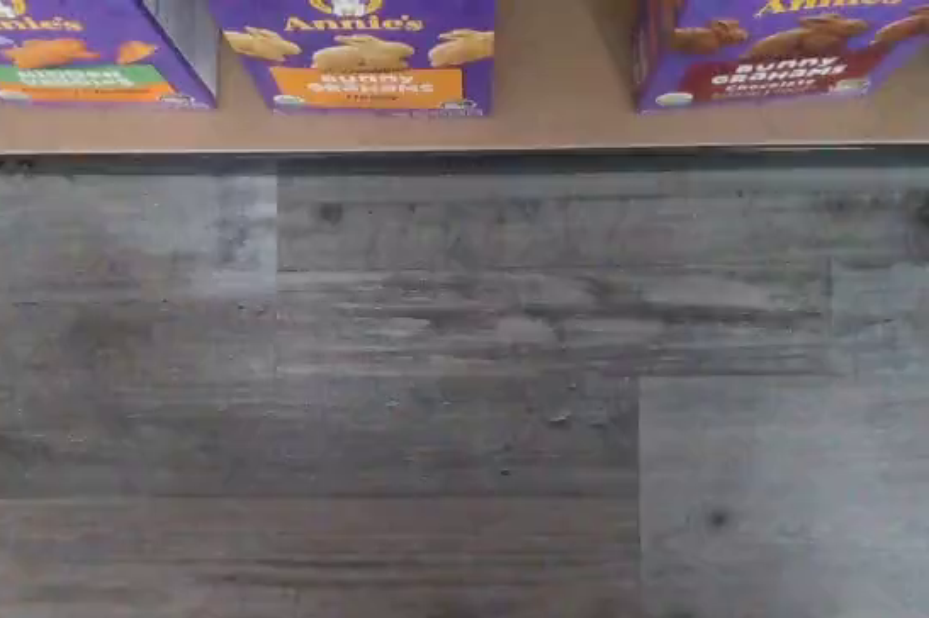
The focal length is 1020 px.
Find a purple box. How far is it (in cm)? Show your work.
Position in the image: (403, 58)
Opposite edges: (245, 58), (493, 58)
Size in the image = 493 - 245 = 248 px
Actual size ≈ 13.1 cm
Distance = focal length × actual size / size in the image = 1020 × 13.1 / 248 = 53.9 cm
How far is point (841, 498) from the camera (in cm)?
67.9
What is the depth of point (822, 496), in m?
0.68
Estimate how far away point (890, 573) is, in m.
0.68
